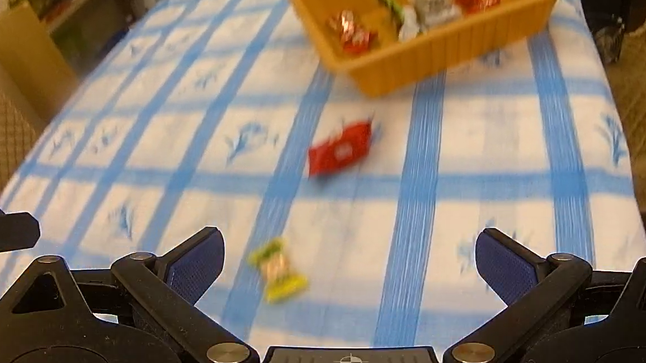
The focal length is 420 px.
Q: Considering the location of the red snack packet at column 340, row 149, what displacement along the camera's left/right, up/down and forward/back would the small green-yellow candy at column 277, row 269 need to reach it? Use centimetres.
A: right by 4.6 cm; up by 8.7 cm; forward by 5.4 cm
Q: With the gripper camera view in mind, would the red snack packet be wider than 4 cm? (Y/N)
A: N
